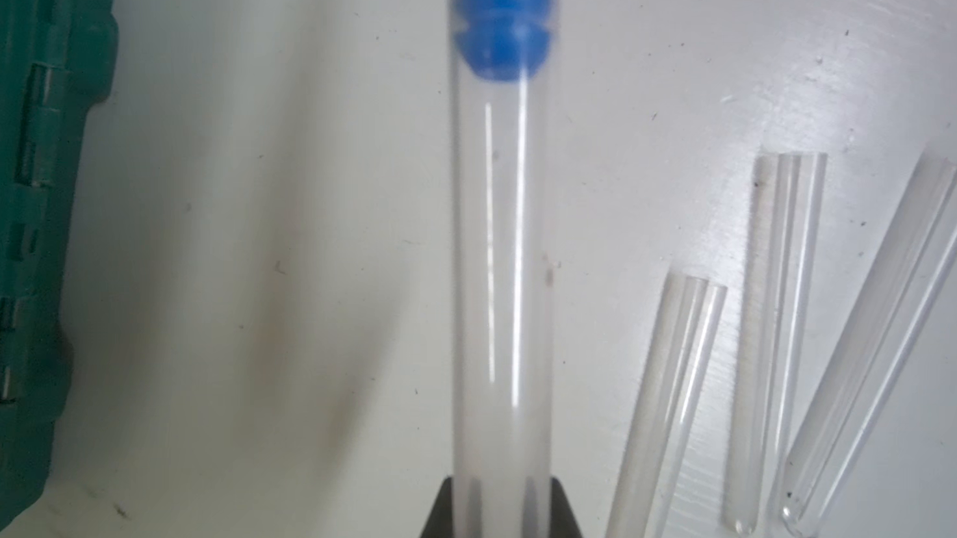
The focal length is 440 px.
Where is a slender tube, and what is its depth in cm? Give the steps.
Pixel: (692, 302)
Opposite edges: (626, 446), (681, 460)
Apparent size = √((681 − 626)² + (460 − 446)²) = 57 px
True size ≈ 2.3 cm
Distance = focal length × true size / apparent size = 440 × 2.3 / 57 = 17.8 cm
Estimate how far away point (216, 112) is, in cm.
16.5
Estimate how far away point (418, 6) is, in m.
0.159
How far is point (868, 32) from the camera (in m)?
0.158
